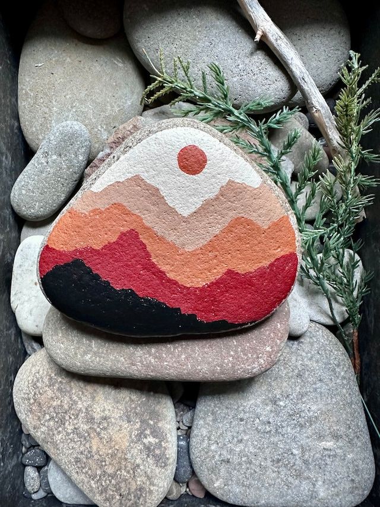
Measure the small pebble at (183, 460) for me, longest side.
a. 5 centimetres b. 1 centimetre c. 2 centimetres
c

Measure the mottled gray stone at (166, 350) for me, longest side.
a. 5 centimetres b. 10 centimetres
b

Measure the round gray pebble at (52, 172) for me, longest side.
5 centimetres.

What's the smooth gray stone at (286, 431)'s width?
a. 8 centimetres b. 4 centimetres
a

